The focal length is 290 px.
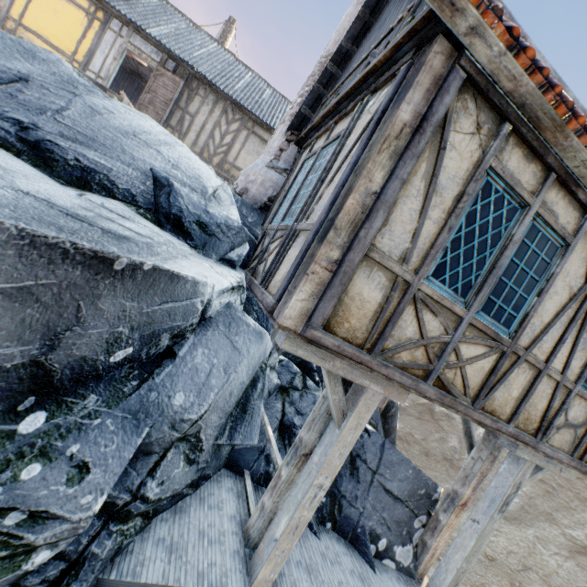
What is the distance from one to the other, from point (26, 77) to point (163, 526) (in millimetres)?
5661

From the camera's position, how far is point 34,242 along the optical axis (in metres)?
1.68

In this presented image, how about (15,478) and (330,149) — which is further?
(330,149)

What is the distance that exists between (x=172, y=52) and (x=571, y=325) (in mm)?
14994

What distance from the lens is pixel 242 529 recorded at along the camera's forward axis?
13.8 feet

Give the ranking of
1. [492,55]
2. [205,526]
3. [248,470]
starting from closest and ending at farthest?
[492,55], [205,526], [248,470]

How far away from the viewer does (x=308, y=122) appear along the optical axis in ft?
20.6

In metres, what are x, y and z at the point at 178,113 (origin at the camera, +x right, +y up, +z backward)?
(-4.89, 7.66, -12.48)

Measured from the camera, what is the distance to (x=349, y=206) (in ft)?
8.99

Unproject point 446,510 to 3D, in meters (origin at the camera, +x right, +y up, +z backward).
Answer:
(2.67, -3.79, -5.13)

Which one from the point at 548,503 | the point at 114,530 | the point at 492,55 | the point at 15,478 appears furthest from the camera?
the point at 548,503

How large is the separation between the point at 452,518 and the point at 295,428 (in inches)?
120

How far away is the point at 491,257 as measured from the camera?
10.8ft

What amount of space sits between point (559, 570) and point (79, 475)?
24.1 m

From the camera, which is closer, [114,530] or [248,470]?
[114,530]

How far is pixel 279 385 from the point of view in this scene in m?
6.55

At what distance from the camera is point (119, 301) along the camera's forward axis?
7.91ft

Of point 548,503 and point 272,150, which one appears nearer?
point 272,150

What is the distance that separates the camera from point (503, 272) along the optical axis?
3.40m

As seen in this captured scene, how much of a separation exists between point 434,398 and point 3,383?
13.1 ft

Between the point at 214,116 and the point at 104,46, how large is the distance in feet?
14.8

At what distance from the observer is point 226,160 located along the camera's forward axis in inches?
525

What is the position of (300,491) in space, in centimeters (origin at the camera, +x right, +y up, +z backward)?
(8, -240, -356)
